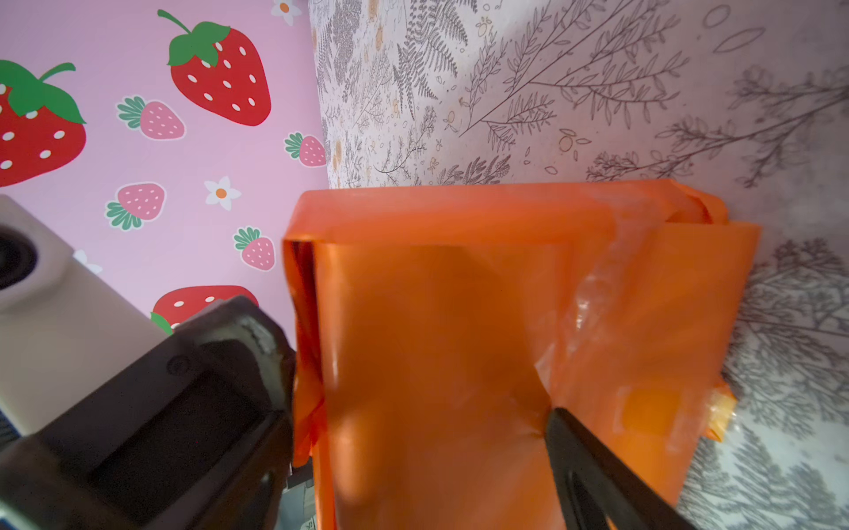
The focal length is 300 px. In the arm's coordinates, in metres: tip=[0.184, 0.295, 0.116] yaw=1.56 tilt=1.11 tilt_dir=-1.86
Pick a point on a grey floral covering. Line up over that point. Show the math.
Grey floral covering: pixel (697, 92)
Going straight down, the gripper lands at: (619, 350)
Gap right in the image ≈ 0.014 m
Gap up in the image ≈ 0.103 m
Image right, in the arm's axes = (cos(yaw), sin(yaw)) = (cos(1.56), sin(1.56)) = (0.011, 1.000)
Image up, in the arm's axes = (-sin(yaw), cos(yaw)) = (-1.000, 0.011)
Move = gap right × image right + gap up × image up = 0.014 × (0.011, 1.000) + 0.103 × (-1.000, 0.011) = (-0.103, 0.015) m
Target = tip + move = (0.184, 0.295) + (-0.103, 0.015) = (0.081, 0.310) m
Distance to move = √((-0.103)² + 0.015²) = 0.104 m
Already lined up (within 0.02 m)? 0.104 ≥ 0.02, so no
